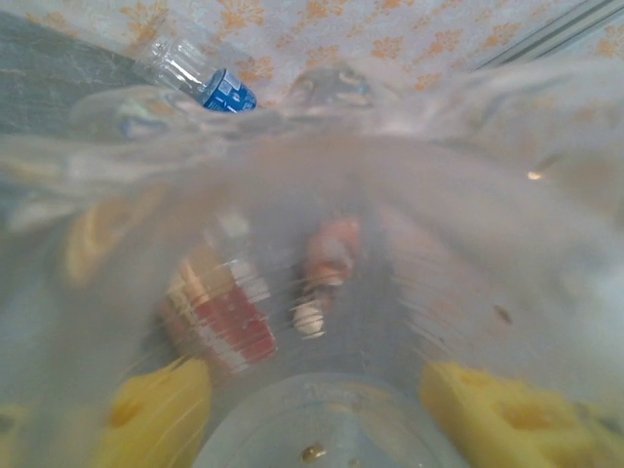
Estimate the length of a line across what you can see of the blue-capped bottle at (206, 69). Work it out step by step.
Real size ≈ 12.1 cm
Endpoints: (149, 41), (252, 92)
Size in pixels = √((252 - 149)² + (92 - 41)²) = 115 px
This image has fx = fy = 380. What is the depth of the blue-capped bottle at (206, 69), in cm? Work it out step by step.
Depth = focal length · real size / size in pixels = 380 · 12.1 / 115 = 40.0 cm
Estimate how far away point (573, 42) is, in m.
0.573
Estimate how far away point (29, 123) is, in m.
0.297
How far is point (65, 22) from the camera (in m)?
0.353
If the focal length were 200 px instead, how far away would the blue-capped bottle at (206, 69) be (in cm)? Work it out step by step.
Depth = focal length · real size / size in pixels = 200 · 12.1 / 115 = 21.0 cm
